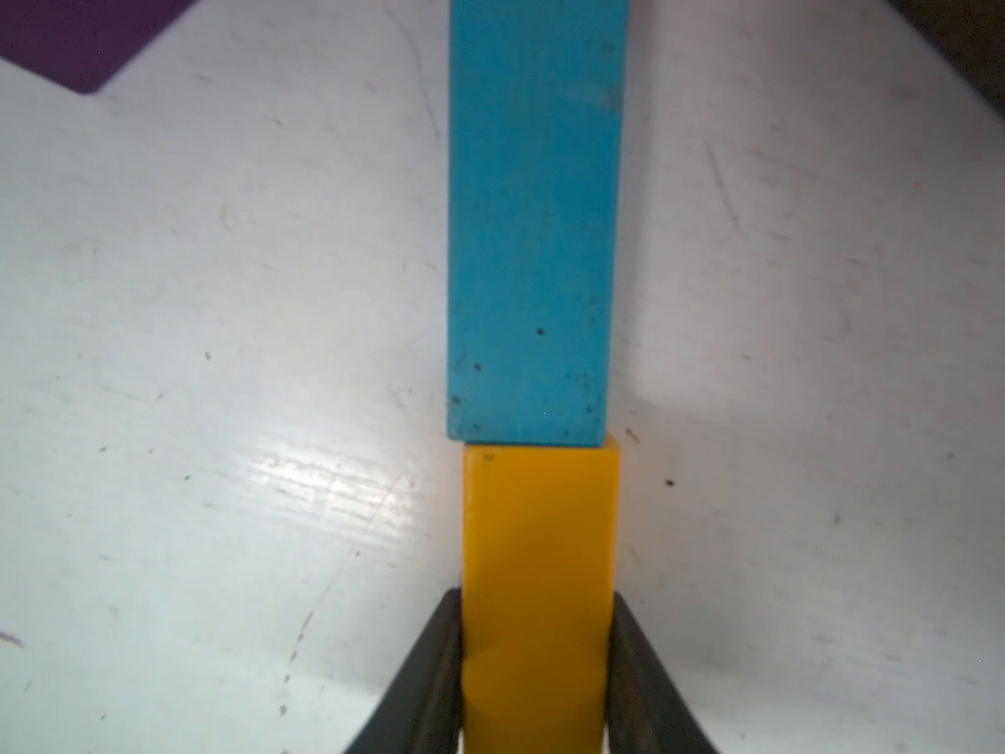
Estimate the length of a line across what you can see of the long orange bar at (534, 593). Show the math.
Physical span ≈ 2.8 cm
Endpoints: (462, 593), (613, 595)
Span in the image = √((613 − 462)² + (595 − 593)²) = 151 px
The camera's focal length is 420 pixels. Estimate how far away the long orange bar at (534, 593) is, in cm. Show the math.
Depth = focal length × physical span ÷ span in the image = 420 × 2.8 ÷ 151 = 7.8 cm
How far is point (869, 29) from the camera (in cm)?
8.3
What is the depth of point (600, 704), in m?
0.08
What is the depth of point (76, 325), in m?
0.09
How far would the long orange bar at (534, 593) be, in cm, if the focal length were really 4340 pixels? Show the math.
Depth = focal length × physical span ÷ span in the image = 4340 × 2.8 ÷ 151 = 80.5 cm
